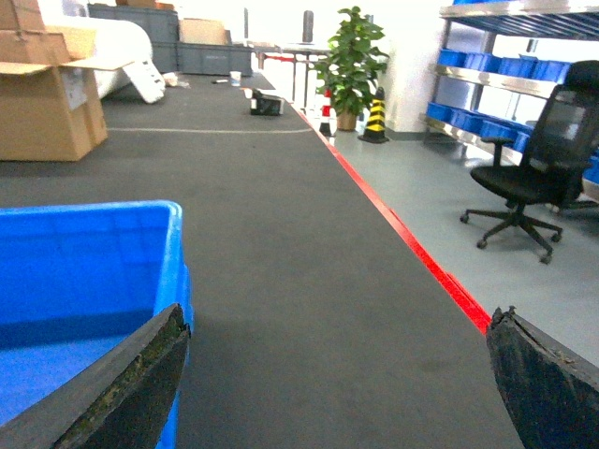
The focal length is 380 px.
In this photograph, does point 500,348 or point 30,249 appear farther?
point 30,249

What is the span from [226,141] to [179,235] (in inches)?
38.62

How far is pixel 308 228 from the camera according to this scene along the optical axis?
2.599 feet

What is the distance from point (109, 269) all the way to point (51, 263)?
64mm

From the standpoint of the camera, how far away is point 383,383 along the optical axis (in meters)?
0.451

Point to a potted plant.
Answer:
[352,56]

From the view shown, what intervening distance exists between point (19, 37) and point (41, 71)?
0.094 meters

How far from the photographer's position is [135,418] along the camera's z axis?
76 millimetres

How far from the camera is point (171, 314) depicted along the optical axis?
94 millimetres

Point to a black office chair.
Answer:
(533, 158)

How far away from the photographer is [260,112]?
5.516 feet

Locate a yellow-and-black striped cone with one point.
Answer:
(376, 114)

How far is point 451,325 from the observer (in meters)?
0.550

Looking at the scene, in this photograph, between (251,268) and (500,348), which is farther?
(251,268)

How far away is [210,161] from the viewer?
3.671 feet

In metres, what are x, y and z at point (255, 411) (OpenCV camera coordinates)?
(-0.056, 0.196, 0.407)

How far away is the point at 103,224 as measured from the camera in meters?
0.429

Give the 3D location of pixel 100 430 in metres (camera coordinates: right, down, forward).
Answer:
(-0.037, 0.036, 0.066)

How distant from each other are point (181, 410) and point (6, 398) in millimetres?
183
